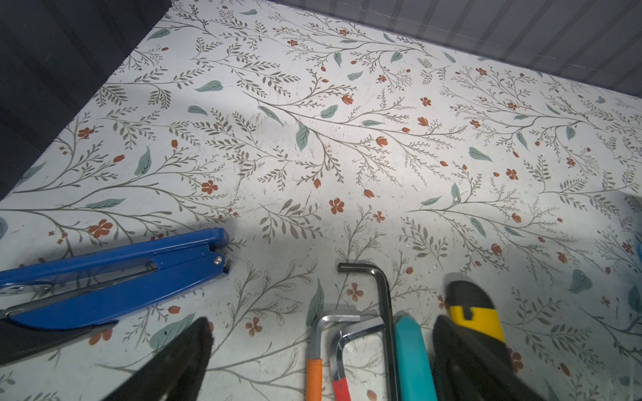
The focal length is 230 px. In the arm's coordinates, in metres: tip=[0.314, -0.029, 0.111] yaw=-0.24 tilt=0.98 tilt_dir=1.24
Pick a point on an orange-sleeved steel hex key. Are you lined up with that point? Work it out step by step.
Orange-sleeved steel hex key: pixel (314, 369)
Where the gripper would land if it went straight down: (304, 333)
Offset right in the image ~ 0.007 m
Offset up in the image ~ -0.022 m
Image right, in the arm's axes = (cos(yaw), sin(yaw)) = (cos(-0.24), sin(-0.24)) = (0.971, -0.238)
Image up, in the arm's axes = (-sin(yaw), cos(yaw)) = (0.238, 0.971)
Move = offset right * image right + offset up * image up = 0.007 * (0.971, -0.238) + (-0.022) * (0.238, 0.971) = (0.002, -0.023) m
Target = tip + move = (0.314, -0.029) + (0.002, -0.023) = (0.316, -0.052) m
Distance to move = sqrt(0.002**2 + (-0.023)**2) = 0.023 m
Lined up (within 0.02 m)? 0.023 >= 0.02, so no
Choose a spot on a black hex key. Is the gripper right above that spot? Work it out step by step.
Black hex key: pixel (382, 295)
Where the gripper would land if it went straight down: (304, 333)
Offset right in the image ~ 0.069 m
Offset up in the image ~ 0.027 m
Image right, in the arm's axes = (cos(yaw), sin(yaw)) = (cos(-0.24), sin(-0.24)) = (0.971, -0.238)
Image up, in the arm's axes = (-sin(yaw), cos(yaw)) = (0.238, 0.971)
Move = offset right * image right + offset up * image up = 0.069 * (0.971, -0.238) + 0.027 * (0.238, 0.971) = (0.073, 0.010) m
Target = tip + move = (0.314, -0.029) + (0.073, 0.010) = (0.387, -0.019) m
Distance to move = sqrt(0.073**2 + 0.010**2) = 0.074 m
Lined up (within 0.02 m)? 0.074 >= 0.02, so no
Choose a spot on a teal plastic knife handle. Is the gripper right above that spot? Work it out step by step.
Teal plastic knife handle: pixel (413, 354)
Where the gripper would land if it went straight down: (304, 333)
Offset right in the image ~ 0.085 m
Offset up in the image ~ -0.015 m
Image right, in the arm's axes = (cos(yaw), sin(yaw)) = (cos(-0.24), sin(-0.24)) = (0.971, -0.238)
Image up, in the arm's axes = (-sin(yaw), cos(yaw)) = (0.238, 0.971)
Move = offset right * image right + offset up * image up = 0.085 * (0.971, -0.238) + (-0.015) * (0.238, 0.971) = (0.079, -0.035) m
Target = tip + move = (0.314, -0.029) + (0.079, -0.035) = (0.393, -0.064) m
Distance to move = sqrt(0.079**2 + (-0.035)**2) = 0.086 m
Lined up (within 0.02 m)? 0.086 >= 0.02, so no
